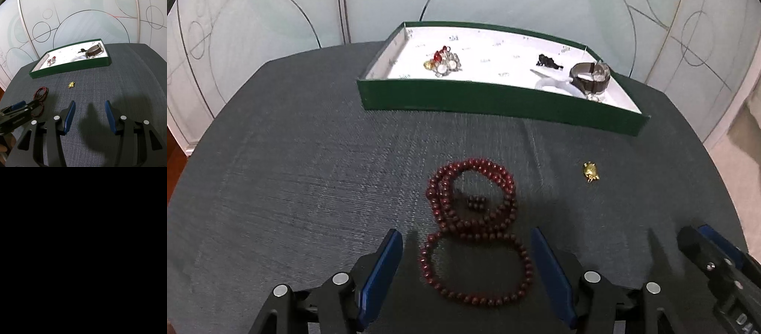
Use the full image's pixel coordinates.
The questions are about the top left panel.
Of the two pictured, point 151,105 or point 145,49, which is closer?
point 151,105

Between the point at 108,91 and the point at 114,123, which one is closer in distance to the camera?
the point at 114,123

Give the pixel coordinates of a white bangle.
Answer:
(77, 59)

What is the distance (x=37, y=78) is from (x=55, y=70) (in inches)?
4.29

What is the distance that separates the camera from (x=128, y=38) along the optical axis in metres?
0.37

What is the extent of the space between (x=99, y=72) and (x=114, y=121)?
180 mm

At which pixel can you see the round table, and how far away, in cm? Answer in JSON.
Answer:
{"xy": [142, 83], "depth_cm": 16.8}

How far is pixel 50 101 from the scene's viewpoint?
0.20 metres

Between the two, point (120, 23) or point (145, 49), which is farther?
point (120, 23)

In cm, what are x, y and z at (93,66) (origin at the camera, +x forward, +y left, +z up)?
(24.9, -3.1, 5.5)

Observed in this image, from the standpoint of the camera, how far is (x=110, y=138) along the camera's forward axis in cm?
11.0

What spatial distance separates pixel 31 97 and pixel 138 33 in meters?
0.65

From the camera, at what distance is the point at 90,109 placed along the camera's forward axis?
0.16 meters

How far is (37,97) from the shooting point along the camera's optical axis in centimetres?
22.1

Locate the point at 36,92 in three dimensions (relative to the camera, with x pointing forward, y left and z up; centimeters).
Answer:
(23.6, 16.1, -3.0)

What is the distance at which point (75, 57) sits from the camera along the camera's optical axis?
312mm

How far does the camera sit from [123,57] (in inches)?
10.37

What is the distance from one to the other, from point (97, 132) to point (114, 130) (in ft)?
0.26

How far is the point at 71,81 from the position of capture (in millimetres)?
233
